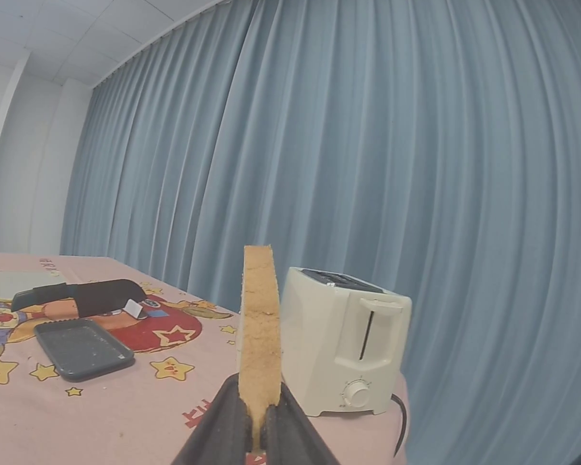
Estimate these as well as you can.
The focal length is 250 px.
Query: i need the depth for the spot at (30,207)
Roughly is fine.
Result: 2359 mm.
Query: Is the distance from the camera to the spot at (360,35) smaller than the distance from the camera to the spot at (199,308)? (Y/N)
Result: N.
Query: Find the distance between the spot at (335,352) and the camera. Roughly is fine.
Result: 264 mm.
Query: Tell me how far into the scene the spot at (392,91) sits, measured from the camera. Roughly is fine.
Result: 989 mm.
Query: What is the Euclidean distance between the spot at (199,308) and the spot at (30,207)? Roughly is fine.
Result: 3845 mm.
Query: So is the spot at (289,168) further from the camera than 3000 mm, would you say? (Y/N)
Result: N.
